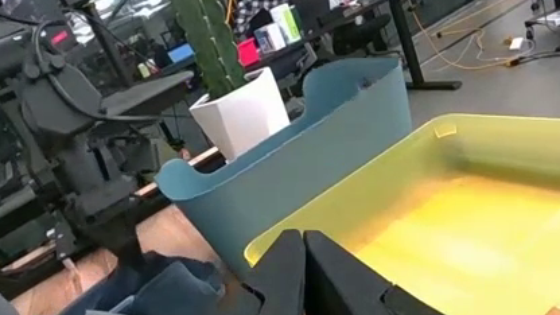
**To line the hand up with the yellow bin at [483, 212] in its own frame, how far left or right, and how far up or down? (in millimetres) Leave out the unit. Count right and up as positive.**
[183, -113]

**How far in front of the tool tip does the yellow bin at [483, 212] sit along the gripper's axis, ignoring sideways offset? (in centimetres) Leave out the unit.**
25.6

